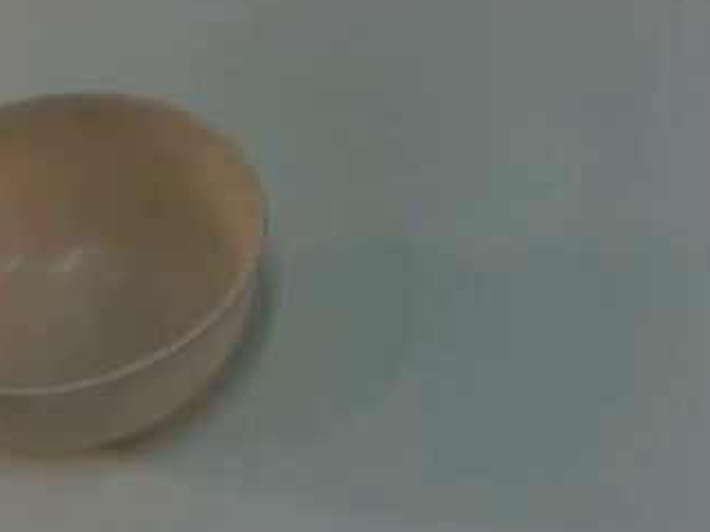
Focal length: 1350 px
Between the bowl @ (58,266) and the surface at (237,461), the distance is 123 mm.
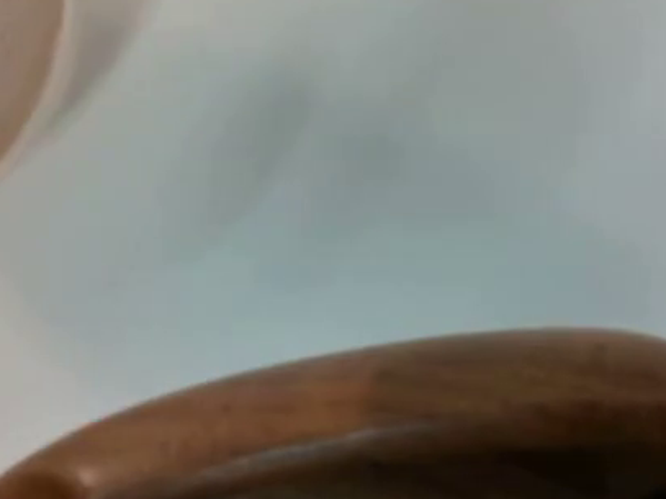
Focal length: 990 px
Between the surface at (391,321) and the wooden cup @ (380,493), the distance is 205 mm.
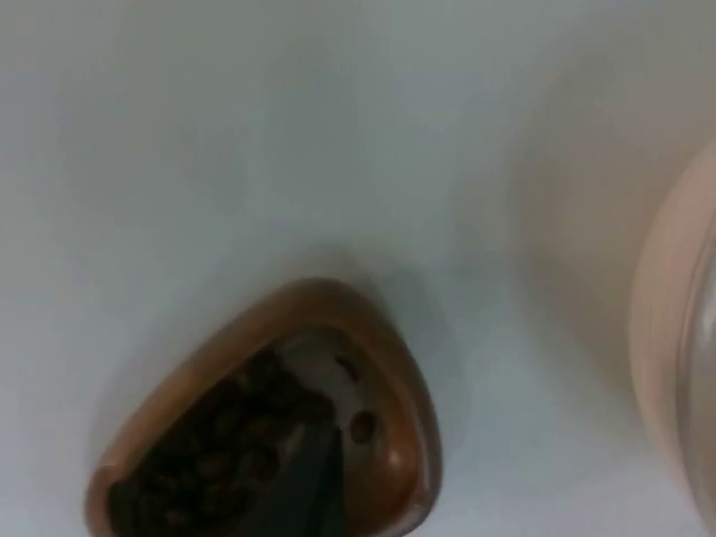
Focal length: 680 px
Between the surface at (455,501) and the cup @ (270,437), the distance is 62 mm.
